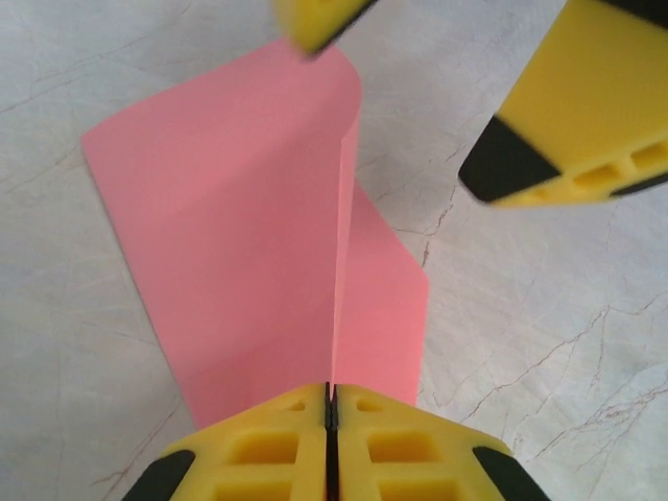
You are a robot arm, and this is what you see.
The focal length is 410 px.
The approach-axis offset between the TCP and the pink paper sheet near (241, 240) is 0.07 metres.
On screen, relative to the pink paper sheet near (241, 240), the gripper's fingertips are lower.
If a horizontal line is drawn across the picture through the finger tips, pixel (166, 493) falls below it.
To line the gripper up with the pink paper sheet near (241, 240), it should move 0.03 metres to the left and 0.01 metres up.
